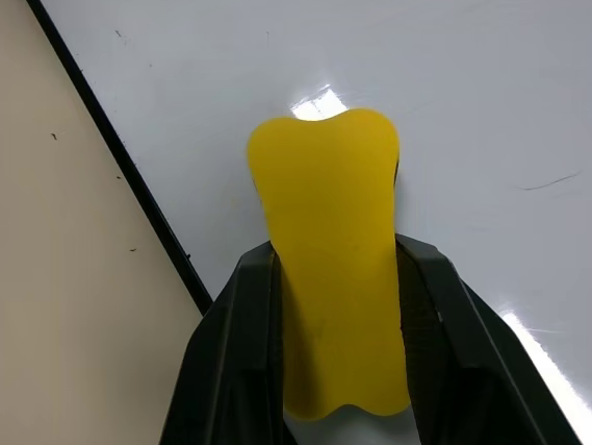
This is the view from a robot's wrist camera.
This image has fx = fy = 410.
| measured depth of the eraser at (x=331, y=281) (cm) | 9 |
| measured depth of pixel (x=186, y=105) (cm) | 13 |
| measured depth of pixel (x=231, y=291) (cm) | 8 |
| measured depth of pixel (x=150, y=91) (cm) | 14 |
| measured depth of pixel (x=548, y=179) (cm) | 11 |
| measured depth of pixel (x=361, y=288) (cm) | 9 |
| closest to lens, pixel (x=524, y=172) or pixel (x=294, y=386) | pixel (x=294, y=386) |
